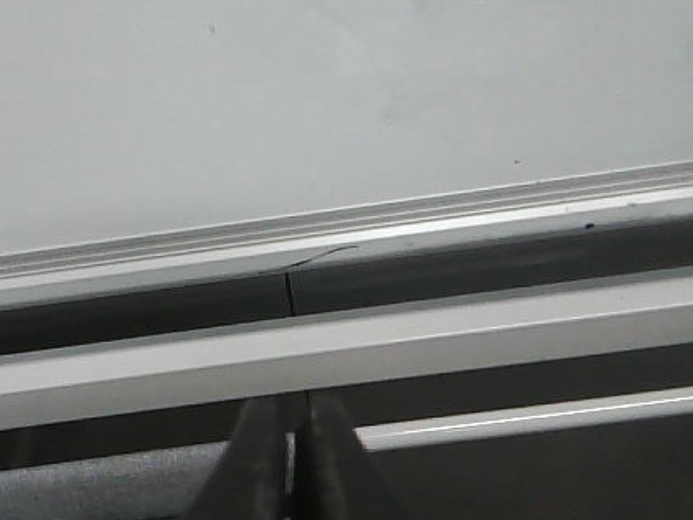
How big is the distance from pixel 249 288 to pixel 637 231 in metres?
0.120

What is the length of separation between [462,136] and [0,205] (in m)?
0.133

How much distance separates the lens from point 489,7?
20.7 centimetres

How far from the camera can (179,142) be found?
221mm

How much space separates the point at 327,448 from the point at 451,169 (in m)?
0.152

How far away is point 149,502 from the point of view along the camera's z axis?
12.24 inches

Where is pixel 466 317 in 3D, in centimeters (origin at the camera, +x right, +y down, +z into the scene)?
(3.7, 1.8, 25.7)

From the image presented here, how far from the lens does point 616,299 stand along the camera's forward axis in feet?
0.844

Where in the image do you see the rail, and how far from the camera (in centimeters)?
(259, 240), 24.6 centimeters

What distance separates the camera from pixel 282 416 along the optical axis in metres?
0.105

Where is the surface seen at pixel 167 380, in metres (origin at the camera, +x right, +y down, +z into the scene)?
(-0.056, 0.038, 0.255)

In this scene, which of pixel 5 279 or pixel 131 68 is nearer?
pixel 131 68

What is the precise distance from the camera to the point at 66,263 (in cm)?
24.3

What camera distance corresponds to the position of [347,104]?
0.219m

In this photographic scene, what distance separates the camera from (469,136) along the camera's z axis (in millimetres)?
230

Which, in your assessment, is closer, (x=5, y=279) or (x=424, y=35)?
(x=424, y=35)
